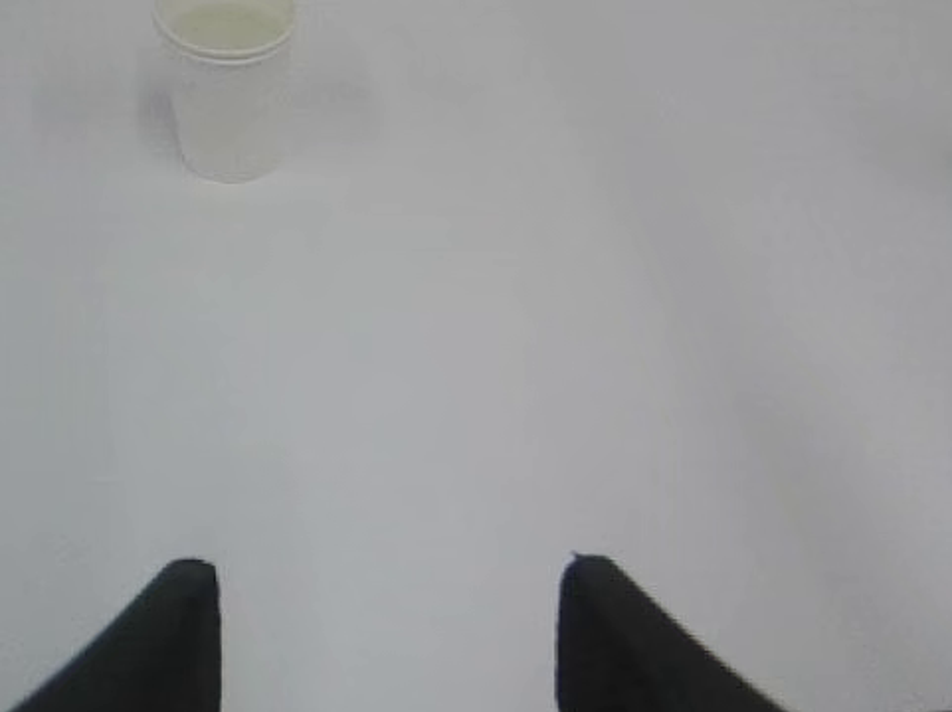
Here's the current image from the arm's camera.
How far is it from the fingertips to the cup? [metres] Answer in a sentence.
From the fingertips, the distance to the cup comes to 0.431 m.

